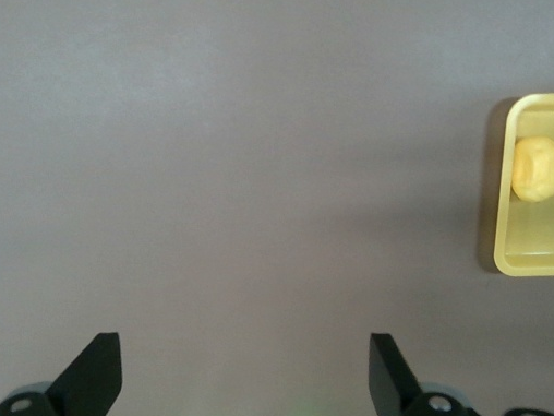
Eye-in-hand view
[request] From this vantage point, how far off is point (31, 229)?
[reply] 25.3 in
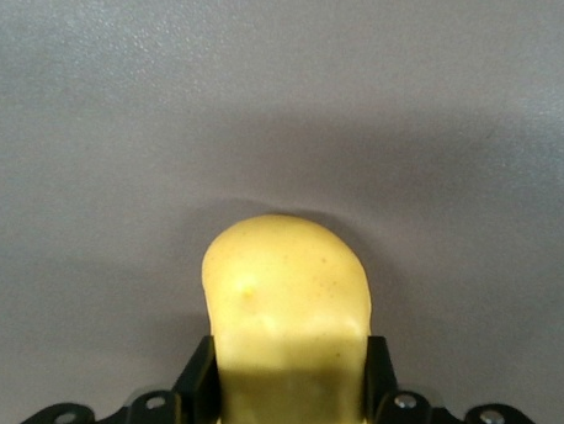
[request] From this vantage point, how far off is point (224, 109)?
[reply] 6.3 in
